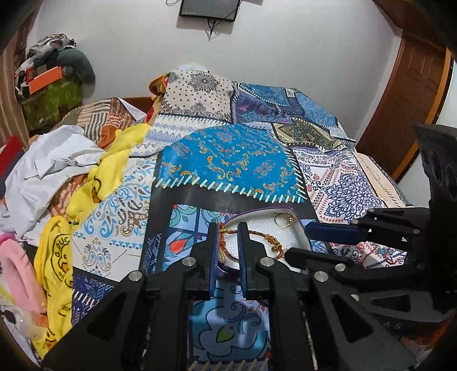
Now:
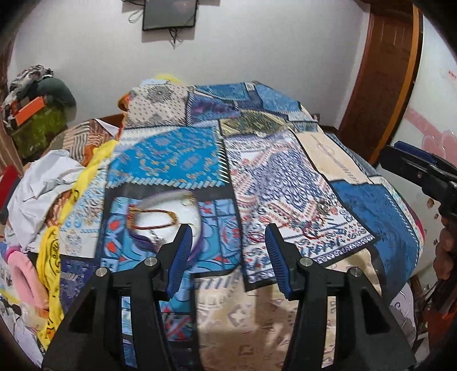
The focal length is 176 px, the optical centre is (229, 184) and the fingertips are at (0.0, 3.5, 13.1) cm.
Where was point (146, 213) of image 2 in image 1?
[232, 235]
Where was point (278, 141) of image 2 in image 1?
[343, 160]
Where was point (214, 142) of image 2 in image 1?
[282, 149]
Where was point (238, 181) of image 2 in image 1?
[315, 199]
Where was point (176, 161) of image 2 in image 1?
[247, 165]
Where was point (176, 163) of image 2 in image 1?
[247, 167]
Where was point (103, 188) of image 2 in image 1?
[149, 186]
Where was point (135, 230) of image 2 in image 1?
[229, 262]
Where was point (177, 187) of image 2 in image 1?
[258, 200]
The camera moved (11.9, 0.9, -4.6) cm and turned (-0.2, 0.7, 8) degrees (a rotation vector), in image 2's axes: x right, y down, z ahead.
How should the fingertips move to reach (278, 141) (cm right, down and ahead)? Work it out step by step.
In image 1: (343, 160)
Lens distortion: too large to triangulate
Depth by eye ≈ 34.7 cm
Right of the camera ≈ 10.3 cm
Down from the camera ≈ -8.9 cm
From the fingertips = (right, down, depth) − fingertips = (10.3, -8.9, 34.7) − (0.0, 3.5, 13.1) = (10.3, -12.4, 21.6) cm
Between the fingers? no
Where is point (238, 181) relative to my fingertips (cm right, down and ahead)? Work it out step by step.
In image 1: (315, 199)
Lens distortion: too large to triangulate
Depth by eye ≈ 29.9 cm
Right of the camera = (x − centre x) × depth / focal length = (238 − 229) × 29.9 / 176 = 1.5 cm
Down from the camera = (y − centre y) × depth / focal length = (181 − 184) × 29.9 / 176 = -0.5 cm
From the fingertips = (right, down, depth) − fingertips = (1.5, -0.5, 29.9) − (0.0, 3.5, 13.1) = (1.5, -4.0, 16.8) cm
Between the fingers? no
